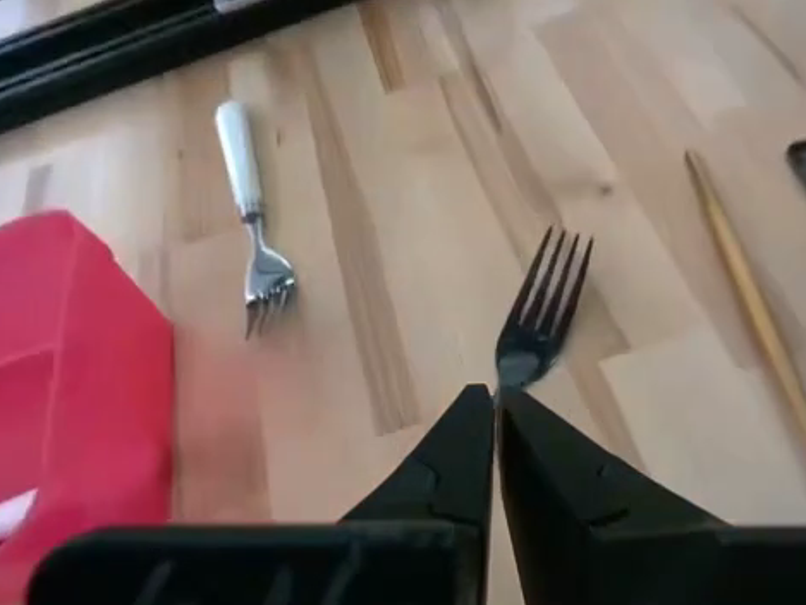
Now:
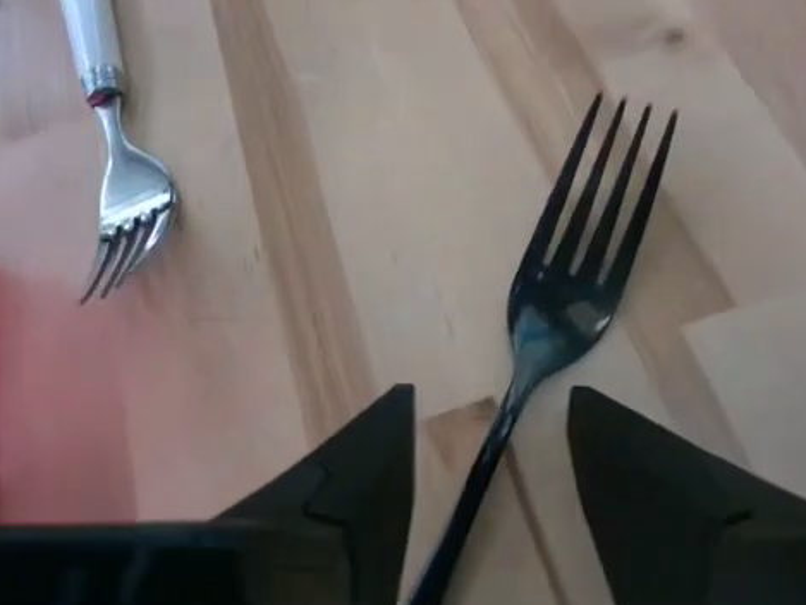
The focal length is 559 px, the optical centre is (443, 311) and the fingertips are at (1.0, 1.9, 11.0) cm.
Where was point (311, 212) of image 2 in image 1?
[379, 290]
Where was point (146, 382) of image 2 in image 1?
[275, 394]
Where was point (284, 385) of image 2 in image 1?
[361, 396]
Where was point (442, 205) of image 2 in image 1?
[458, 289]
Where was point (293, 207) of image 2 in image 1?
[367, 287]
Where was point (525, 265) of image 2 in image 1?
[507, 325]
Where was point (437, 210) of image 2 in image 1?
[455, 292]
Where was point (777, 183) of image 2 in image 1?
[658, 279]
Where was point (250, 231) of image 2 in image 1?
[341, 301]
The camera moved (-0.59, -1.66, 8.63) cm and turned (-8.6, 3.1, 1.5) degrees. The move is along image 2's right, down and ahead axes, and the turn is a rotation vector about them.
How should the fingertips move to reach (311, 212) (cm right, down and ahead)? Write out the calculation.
Same point in image 1: (379, 290)
Lens distortion: small
With the camera's turn undone = (379, 290) rotated by (8.6, -3.1, -1.5) degrees = (345, 206)
Disparity in x = 345 - 311 = 34 px
Pixels from centre = 345 - 443 = -98 px
Depth = (focal length × move right - pixels from centre × move ahead) / disparity = (559 × (-0.59) - (-98) × 8.63) / 34 = (-329.81 - (-845.74)) / 34 = 515.93 / 34 = 15.2 cm
Right of the camera = (x - centre x) × depth / focal length = (311 - 443) × 15.2 / 559 = -3.6 cm
Down from the camera = (y - centre y) × depth / focal length = (212 - 311) × 15.2 / 559 = -2.7 cm
From the fingertips = (right, down, depth) - fingertips = (-3.6, -2.7, 15.2) - (1.0, 1.9, 11.0) = (-4.6, -4.6, 4.2) cm
Between the fingers? no
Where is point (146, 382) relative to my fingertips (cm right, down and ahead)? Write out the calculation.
Same point in image 1: (275, 394)
Lens distortion: small
With the camera's turn undone = (275, 394) rotated by (8.6, -3.1, -1.5) degrees = (245, 315)
Disparity in x = 245 - 146 = 99 px
Pixels from centre = 245 - 443 = -198 px
Depth = (focal length × move right - pixels from centre × move ahead) / disparity = (559 × (-0.59) - (-198) × 8.63) / 99 = (-329.81 - (-1708.74)) / 99 = 1378.93 / 99 = 13.9 cm
Right of the camera = (x - centre x) × depth / focal length = (146 - 443) × 13.9 / 559 = -7.4 cm
Down from the camera = (y - centre y) × depth / focal length = (382 - 311) × 13.9 / 559 = 1.8 cm
From the fingertips = (right, down, depth) - fingertips = (-7.4, 1.8, 13.9) - (1.0, 1.9, 11.0) = (-8.4, -0.1, 2.9) cm
Between the fingers? no
